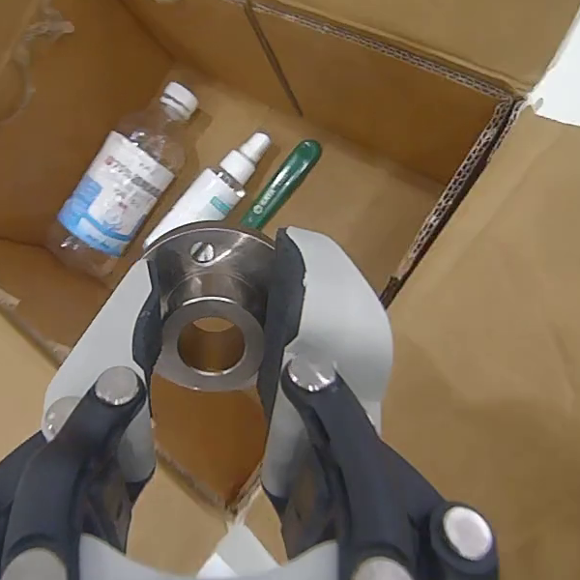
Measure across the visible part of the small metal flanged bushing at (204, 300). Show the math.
Real span: about 4.7 cm
Edge pixels: (194, 388), (213, 226)
Apparent span = sqrt((213 - 194)^2 + (388 - 226)^2) = 163 px
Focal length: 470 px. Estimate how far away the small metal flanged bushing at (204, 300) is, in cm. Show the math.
Depth = focal length * real span / apparent span = 470 * 4.7 / 163 = 13.6 cm
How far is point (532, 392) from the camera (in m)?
0.158
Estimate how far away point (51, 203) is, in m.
0.416
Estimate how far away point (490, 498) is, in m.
0.157
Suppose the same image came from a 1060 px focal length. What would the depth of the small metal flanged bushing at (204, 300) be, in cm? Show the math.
Depth = focal length * real span / apparent span = 1060 * 4.7 / 163 = 30.6 cm
